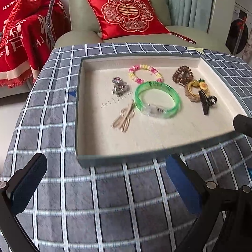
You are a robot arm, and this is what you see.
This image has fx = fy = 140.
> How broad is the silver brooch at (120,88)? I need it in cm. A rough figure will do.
3
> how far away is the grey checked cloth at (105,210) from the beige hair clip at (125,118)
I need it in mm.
129
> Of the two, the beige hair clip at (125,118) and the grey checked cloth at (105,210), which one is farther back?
beige hair clip
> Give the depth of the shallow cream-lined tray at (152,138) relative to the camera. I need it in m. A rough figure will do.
0.19
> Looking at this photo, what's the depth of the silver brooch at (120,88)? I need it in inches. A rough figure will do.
10
